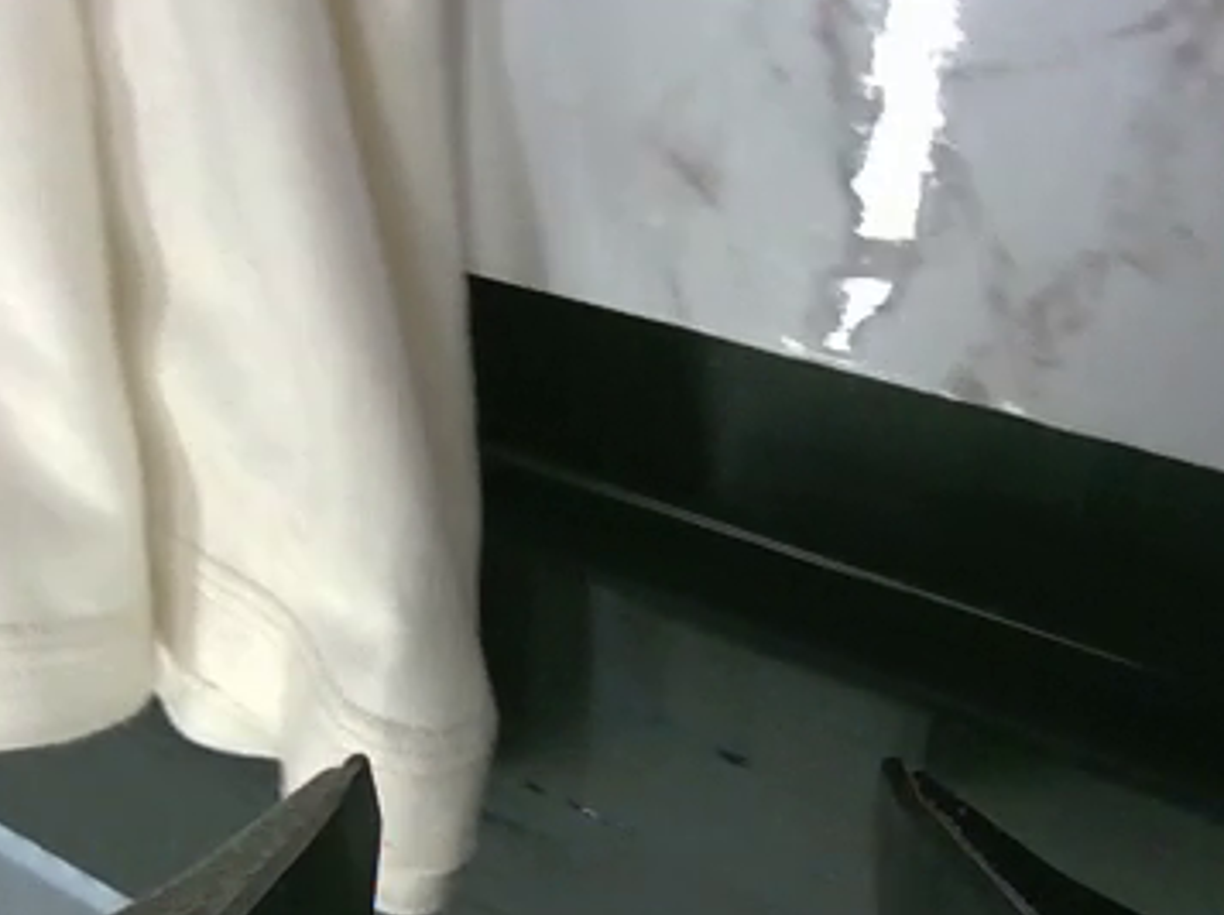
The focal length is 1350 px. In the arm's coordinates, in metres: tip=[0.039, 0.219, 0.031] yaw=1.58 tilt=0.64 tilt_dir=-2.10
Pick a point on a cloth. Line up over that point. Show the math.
Cloth: at (1, 159)
Going straight down, the gripper lands at: (717, 698)
Offset right in the picture: about -0.087 m
Offset up in the picture: about 0.059 m
Picture right, in the arm's axes = (cos(yaw), sin(yaw)) = (cos(1.58), sin(1.58)) = (-0.009, 1.000)
Picture up, in the arm's axes = (-sin(yaw), cos(yaw)) = (-1.000, -0.009)
Move = offset right * picture right + offset up * picture up = -0.087 * (-0.009, 1.000) + 0.059 * (-1.000, -0.009) = (-0.058, -0.088) m
Goal = tip + move = (0.039, 0.219) + (-0.058, -0.088) = (-0.019, 0.131) m
Distance to move = sqrt((-0.058)^2 + (-0.088)^2) = 0.105 m
Lined up before the move (within 0.02 m)? 0.105 >= 0.02, so no
